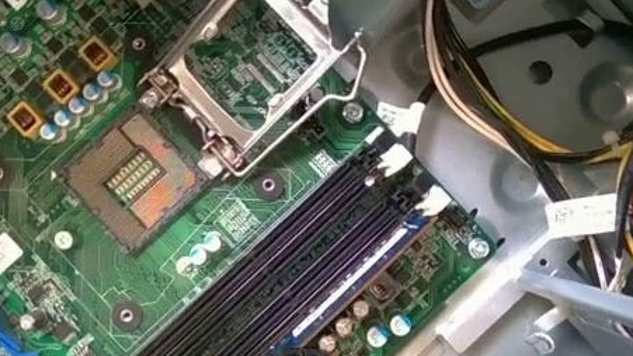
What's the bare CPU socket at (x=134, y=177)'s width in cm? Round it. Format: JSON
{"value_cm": 4}
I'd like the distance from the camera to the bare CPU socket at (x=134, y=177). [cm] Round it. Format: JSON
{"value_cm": 21}
